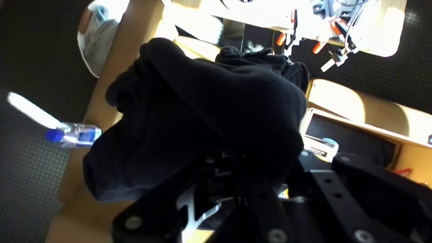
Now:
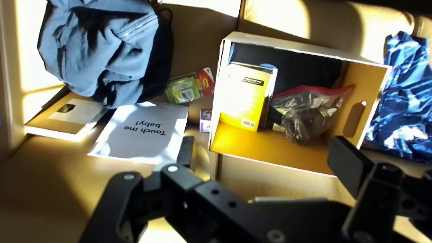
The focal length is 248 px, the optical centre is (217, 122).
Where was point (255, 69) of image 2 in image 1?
[319, 141]
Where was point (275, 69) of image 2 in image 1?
[336, 145]
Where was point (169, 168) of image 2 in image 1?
moved
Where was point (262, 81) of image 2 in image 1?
[325, 153]
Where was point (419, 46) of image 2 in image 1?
out of view
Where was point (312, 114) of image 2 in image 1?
hidden
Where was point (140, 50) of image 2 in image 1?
hidden
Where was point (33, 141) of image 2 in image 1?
hidden
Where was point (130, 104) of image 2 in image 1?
hidden
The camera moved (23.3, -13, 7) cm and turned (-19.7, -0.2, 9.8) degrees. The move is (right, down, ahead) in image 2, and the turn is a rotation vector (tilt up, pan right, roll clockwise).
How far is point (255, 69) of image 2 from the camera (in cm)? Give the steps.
Match in image 1: (319, 141)
Lens distortion: small
Corrected for the turn = (319, 141) rotated by (19.7, 0.2, -9.8) degrees = (319, 35)
Parallax in x = 319 - 255 = 64 px
Pixels from centre = 319 - 217 = 102 px
Depth = (focal length * move right - pixels from centre * move ahead) / parallax = (248 * 23.3 - 102 * 7) / 64 = (5778.4 - 714) / 64 = 5064.4 / 64 = 79.1 cm
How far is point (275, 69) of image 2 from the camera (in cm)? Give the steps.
Match in image 1: (336, 145)
Lens distortion: small
Corrected for the turn = (336, 145) rotated by (19.7, 0.2, -9.8) degrees = (337, 37)
Parallax in x = 337 - 275 = 62 px
Pixels from centre = 337 - 217 = 120 px
Depth = (focal length * move right - pixels from centre * move ahead) / parallax = (248 * 23.3 - 120 * 7) / 62 = (5778.4 - 840) / 62 = 4938.4 / 62 = 79.7 cm
